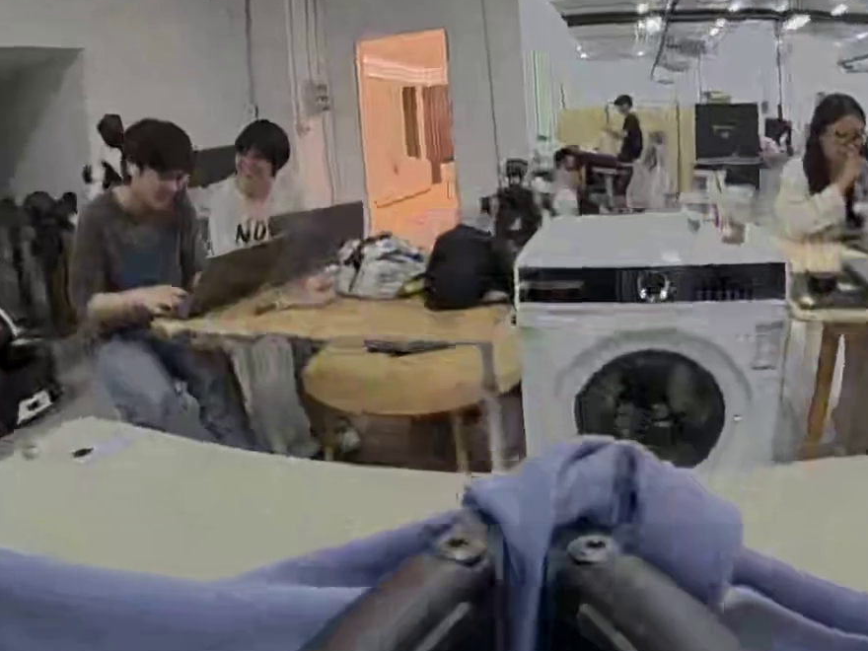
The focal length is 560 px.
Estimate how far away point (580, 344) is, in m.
1.21
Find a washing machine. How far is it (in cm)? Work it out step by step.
Location: (654, 343)
Opposite edges: (519, 342), (787, 342)
Size in the image = 787 - 519 = 268 px
Actual size ≈ 59.3 cm
Distance = focal length * actual size / size in the image = 560 * 59.3 / 268 = 123.9 cm
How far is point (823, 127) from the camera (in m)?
1.67
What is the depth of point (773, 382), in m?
1.16
